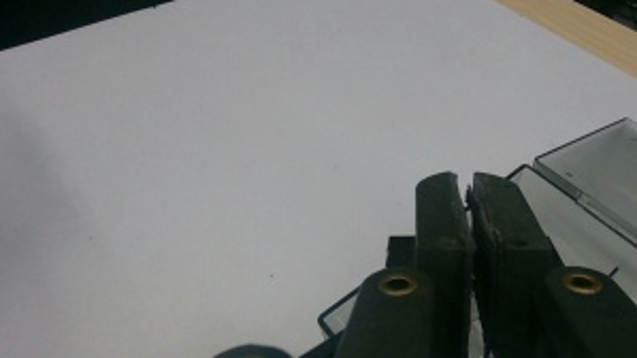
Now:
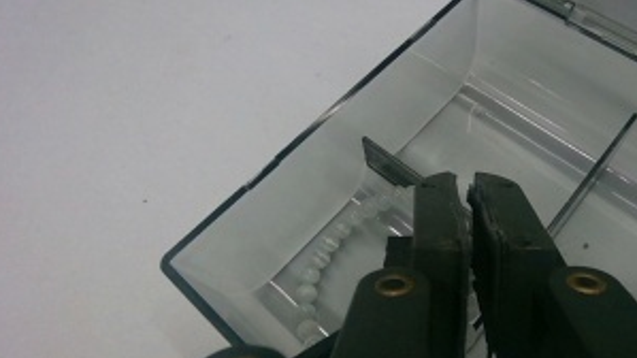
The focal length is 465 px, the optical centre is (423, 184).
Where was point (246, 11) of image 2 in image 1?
[352, 151]
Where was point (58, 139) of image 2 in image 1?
[215, 224]
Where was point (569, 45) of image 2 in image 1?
[577, 217]
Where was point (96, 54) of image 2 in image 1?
[246, 167]
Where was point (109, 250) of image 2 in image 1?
[246, 308]
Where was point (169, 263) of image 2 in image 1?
[326, 320]
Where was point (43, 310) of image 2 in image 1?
[199, 343]
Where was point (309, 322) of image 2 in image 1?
out of view
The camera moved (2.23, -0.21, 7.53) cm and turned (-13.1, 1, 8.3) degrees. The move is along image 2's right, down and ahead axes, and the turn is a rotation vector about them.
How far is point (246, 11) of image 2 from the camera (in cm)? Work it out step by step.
Match in image 1: (352, 151)
Lens distortion: small
With the camera's turn undone = (352, 151) rotated by (13.1, -1, -8.3) degrees = (328, 52)
Disparity in x = 328 - 246 = 82 px
Pixels from centre = 328 - 423 = -95 px
Depth = (focal length * move right - pixels from centre * move ahead) / disparity = (465 * 2.23 - (-95) * 7.53) / 82 = (1036.95 - (-715.35)) / 82 = 1752.3 / 82 = 21.4 cm
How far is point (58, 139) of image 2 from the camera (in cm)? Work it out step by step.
Match in image 1: (215, 224)
Lens distortion: small
With the camera's turn undone = (215, 224) rotated by (13.1, -1, -8.3) degrees = (206, 148)
Disparity in x = 206 - 58 = 148 px
Pixels from centre = 206 - 423 = -217 px
Depth = (focal length * move right - pixels from centre * move ahead) / disparity = (465 * 2.23 - (-217) * 7.53) / 148 = (1036.95 - (-1634.01)) / 148 = 2670.96 / 148 = 18.0 cm
